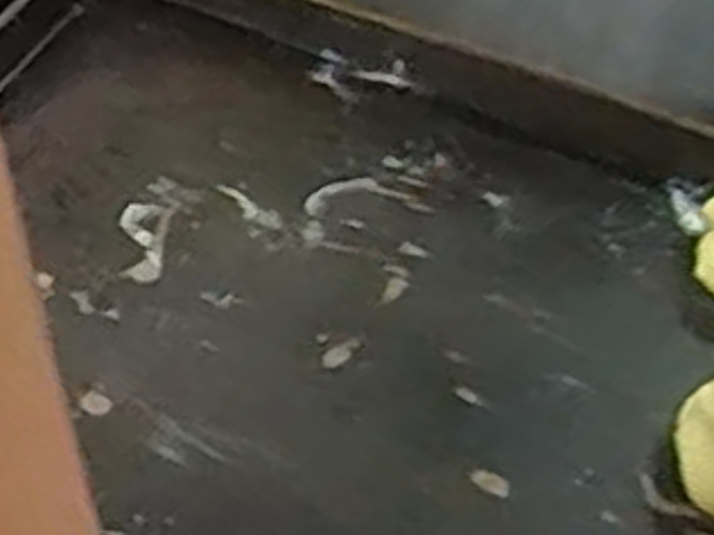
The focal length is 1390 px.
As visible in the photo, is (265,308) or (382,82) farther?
(382,82)

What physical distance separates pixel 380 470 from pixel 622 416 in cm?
10.5

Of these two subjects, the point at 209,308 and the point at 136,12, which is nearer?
the point at 209,308

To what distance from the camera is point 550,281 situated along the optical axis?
62.4 cm

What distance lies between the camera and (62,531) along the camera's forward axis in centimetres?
24.2

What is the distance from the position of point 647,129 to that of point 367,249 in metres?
0.160

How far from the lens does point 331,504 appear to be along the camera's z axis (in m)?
0.513

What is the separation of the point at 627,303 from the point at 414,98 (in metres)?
0.154

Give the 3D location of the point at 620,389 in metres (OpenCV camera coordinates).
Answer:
(0.105, 0.049, 0.578)

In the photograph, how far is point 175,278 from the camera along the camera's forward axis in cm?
57.5

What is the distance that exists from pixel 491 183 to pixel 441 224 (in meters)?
0.042

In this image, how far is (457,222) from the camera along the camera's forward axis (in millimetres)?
638

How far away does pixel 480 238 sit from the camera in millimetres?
632

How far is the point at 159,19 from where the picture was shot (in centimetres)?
71.9

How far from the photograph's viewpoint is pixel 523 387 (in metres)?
0.575

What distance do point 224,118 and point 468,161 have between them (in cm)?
11.9

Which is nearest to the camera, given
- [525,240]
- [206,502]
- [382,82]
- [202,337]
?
[206,502]

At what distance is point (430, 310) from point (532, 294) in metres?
0.050

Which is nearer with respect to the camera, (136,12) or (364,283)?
(364,283)

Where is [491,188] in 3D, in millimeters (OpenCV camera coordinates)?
(63, -37, 660)

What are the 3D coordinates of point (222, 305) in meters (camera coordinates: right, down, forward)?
(-0.056, 0.016, 0.573)

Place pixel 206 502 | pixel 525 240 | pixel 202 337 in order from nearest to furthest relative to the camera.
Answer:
pixel 206 502 < pixel 202 337 < pixel 525 240

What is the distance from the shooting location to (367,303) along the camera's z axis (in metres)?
0.593
